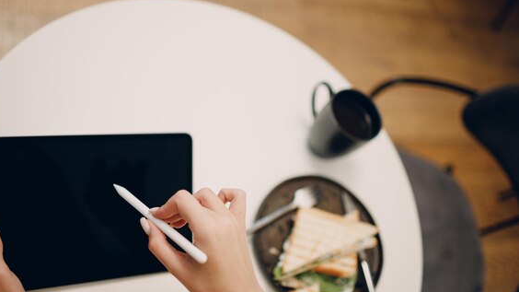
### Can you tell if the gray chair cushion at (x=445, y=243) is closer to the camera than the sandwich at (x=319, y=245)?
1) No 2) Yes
1

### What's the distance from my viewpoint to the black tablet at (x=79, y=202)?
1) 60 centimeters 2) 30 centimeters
1

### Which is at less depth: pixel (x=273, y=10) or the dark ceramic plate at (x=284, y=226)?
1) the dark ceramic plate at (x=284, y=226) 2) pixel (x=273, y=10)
1

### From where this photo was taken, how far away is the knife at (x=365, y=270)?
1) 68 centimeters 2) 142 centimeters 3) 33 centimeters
1

